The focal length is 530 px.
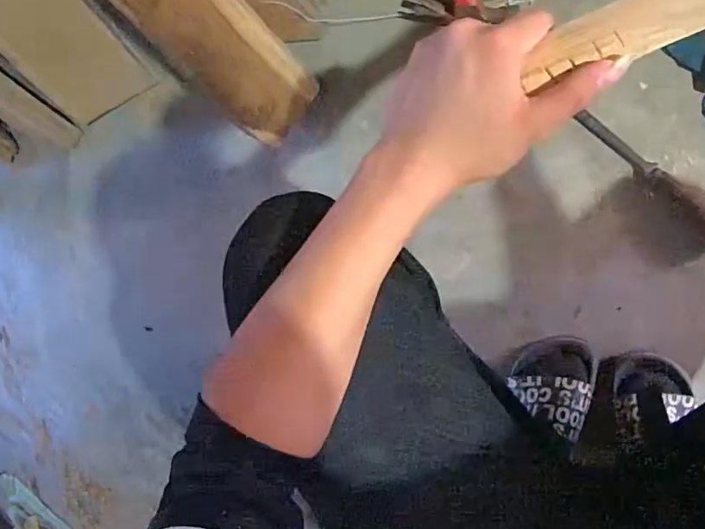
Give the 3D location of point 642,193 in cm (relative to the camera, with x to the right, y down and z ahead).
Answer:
(34.8, -8.4, 57.1)

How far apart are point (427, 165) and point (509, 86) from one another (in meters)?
0.060

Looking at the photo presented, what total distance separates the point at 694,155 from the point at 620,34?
1.341 ft

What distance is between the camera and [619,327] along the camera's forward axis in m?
0.623

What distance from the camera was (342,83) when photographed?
0.742 m

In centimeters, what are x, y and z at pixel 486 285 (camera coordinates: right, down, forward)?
(17.5, 2.8, 68.4)

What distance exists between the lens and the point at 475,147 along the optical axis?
270mm

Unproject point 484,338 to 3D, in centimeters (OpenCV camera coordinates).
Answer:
(17.5, 10.1, 70.0)

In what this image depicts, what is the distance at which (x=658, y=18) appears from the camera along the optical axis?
21.9 cm

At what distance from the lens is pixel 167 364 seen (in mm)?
986

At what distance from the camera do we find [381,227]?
29.4 cm

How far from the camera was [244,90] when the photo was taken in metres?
0.624

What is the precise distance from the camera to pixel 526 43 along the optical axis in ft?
0.825

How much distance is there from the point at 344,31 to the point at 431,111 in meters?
0.504

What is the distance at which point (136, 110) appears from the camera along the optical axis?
910 mm
